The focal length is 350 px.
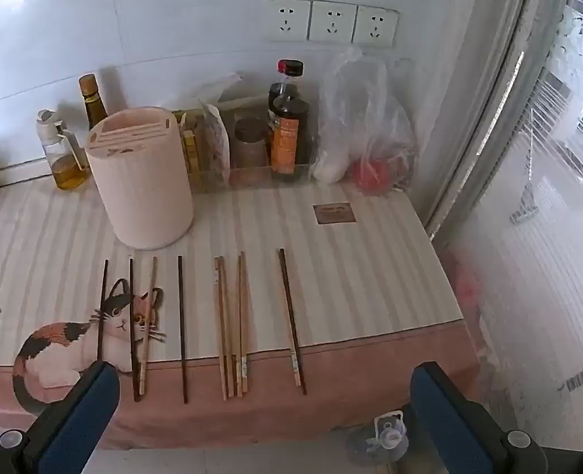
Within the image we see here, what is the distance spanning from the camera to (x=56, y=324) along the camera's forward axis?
465mm

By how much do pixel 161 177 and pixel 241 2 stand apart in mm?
345

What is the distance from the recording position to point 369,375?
0.476 metres

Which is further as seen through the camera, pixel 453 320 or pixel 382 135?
pixel 382 135

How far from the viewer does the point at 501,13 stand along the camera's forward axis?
16.29 inches

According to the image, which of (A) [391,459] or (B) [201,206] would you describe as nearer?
(B) [201,206]

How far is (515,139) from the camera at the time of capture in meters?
0.526

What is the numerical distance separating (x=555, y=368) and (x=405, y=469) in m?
0.783

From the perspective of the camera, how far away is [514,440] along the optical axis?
0.065m

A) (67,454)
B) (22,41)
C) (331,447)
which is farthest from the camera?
(331,447)

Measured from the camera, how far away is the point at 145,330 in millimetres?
481

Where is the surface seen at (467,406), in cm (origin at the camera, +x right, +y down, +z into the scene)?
(5.1, 4.7, 8.2)

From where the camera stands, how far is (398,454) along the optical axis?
822 mm

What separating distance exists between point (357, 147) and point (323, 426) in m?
0.499

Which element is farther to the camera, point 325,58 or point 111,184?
point 325,58

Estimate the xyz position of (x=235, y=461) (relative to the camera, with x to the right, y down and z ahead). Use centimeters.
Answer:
(-18.1, 75.7, 99.8)

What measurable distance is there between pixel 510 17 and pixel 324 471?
1.337 metres

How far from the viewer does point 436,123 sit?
62.8cm

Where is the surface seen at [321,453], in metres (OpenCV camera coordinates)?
(0.118, 0.751, 1.052)

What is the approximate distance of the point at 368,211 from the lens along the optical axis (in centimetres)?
67.1

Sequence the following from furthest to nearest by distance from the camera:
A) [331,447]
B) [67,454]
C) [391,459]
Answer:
1. [331,447]
2. [391,459]
3. [67,454]

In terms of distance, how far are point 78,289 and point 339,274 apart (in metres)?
0.446

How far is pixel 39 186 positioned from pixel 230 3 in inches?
22.54
